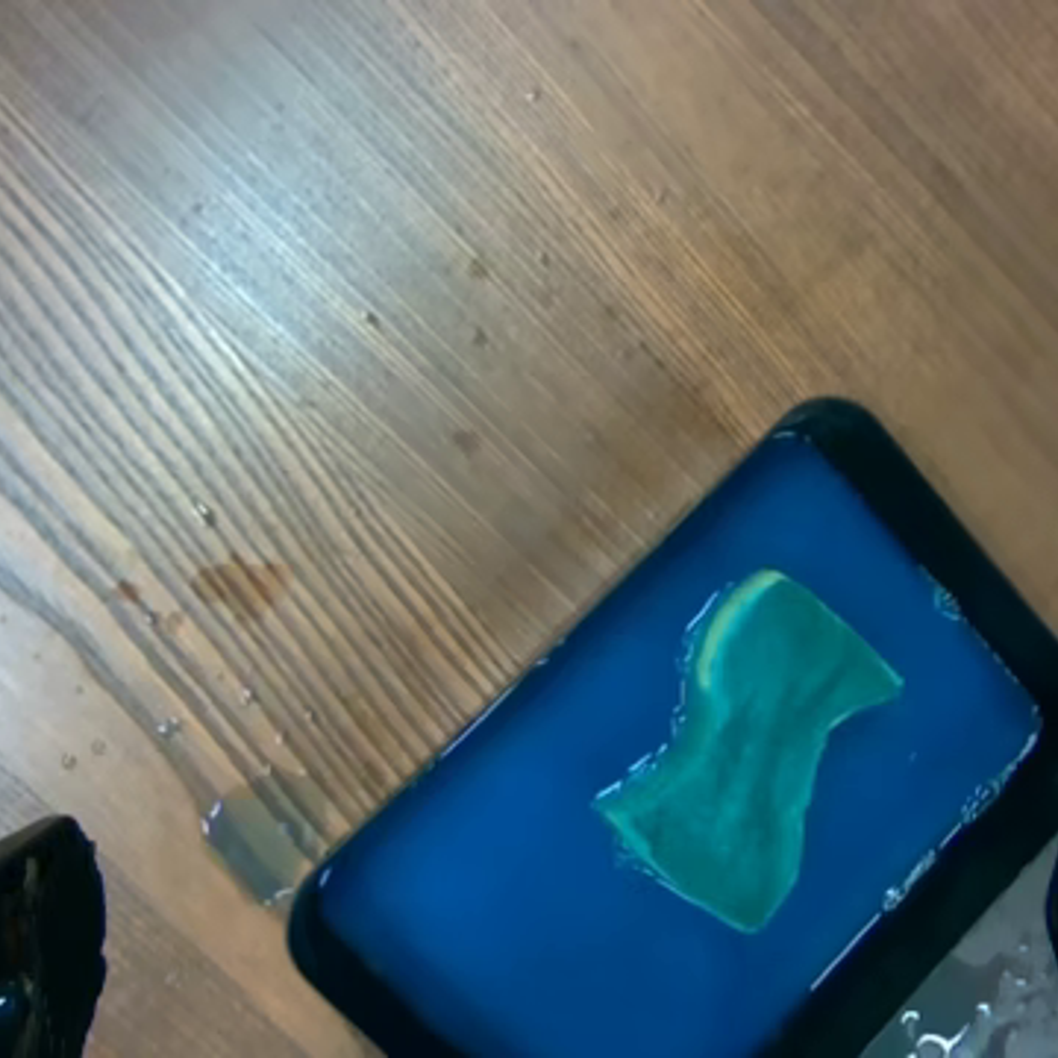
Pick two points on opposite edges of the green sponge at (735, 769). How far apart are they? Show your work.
Actual span ≈ 11.8 cm
Opposite edges: (669, 886), (826, 610)
Apparent span = √((826 - 669)² + (886 - 610)²) = 318 px
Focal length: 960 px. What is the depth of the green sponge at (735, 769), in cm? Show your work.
Depth = focal length · actual span / apparent span = 960 · 11.8 / 318 = 35.6 cm
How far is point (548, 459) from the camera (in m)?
0.360
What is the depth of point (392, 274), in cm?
35.0
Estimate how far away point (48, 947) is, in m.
0.087
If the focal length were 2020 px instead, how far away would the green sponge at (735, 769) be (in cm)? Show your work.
Depth = focal length · actual span / apparent span = 2020 · 11.8 / 318 = 75.0 cm
